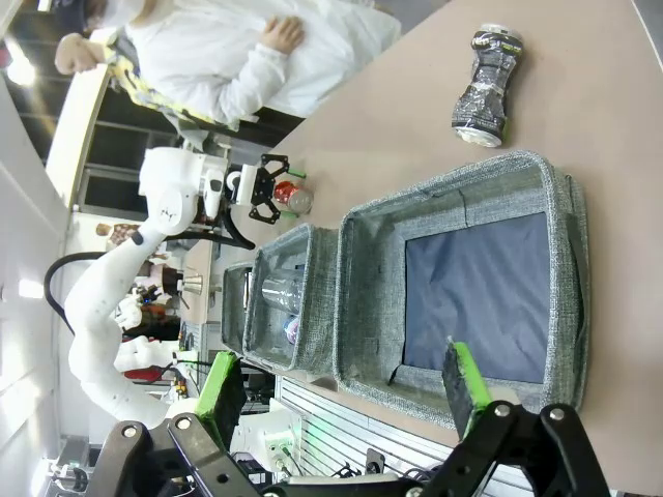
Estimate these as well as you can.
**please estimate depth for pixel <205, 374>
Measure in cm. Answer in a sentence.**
Measured from the camera, pixel <205, 374> is 224.6 centimeters away.

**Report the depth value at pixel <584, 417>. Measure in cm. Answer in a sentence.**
From the viewpoint of this photo, pixel <584, 417> is 25.3 centimeters away.

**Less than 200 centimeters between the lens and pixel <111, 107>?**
no

